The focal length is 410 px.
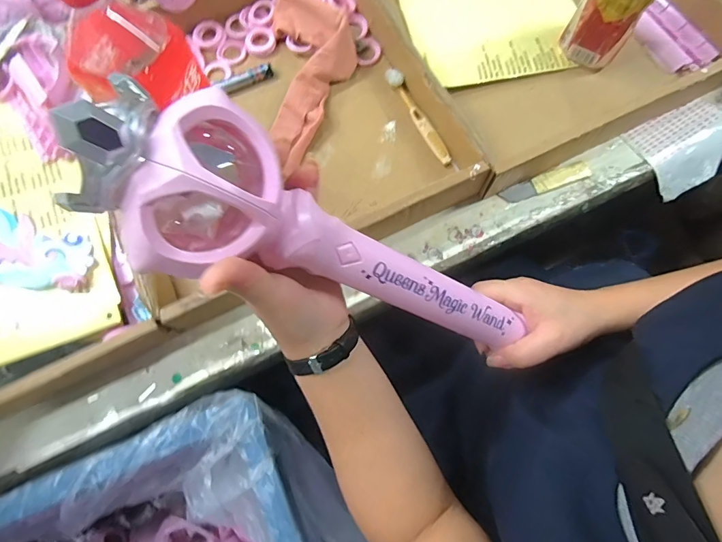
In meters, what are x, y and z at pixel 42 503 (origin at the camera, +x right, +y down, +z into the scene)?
(-0.280, 0.205, 0.363)

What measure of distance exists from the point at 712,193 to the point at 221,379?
97.4 centimetres

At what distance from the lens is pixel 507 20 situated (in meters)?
0.523

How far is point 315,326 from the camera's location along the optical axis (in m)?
0.272

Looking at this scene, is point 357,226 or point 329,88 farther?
point 329,88

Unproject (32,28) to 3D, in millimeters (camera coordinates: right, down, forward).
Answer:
(-352, -260, 443)

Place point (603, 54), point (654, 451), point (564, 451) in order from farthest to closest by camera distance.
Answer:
point (603, 54) → point (564, 451) → point (654, 451)

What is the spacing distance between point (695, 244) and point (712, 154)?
579 millimetres

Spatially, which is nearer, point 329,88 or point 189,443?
point 189,443

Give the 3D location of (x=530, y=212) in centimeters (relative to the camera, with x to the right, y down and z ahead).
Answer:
(18.5, -6.3, 44.8)

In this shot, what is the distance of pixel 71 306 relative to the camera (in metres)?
0.382

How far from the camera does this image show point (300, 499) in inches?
16.37

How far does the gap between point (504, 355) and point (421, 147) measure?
0.248m

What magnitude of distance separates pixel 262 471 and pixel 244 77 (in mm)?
430

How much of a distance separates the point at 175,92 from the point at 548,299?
35.4 cm

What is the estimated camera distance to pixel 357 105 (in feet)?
1.617

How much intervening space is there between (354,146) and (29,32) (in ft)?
1.201

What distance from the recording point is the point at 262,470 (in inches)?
14.24

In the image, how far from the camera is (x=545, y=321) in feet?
1.111

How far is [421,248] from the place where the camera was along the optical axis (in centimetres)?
43.8

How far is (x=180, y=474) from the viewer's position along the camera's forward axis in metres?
0.420

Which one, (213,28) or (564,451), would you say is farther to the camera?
(213,28)

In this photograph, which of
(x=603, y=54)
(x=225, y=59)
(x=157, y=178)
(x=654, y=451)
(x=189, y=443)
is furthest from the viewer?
(x=225, y=59)
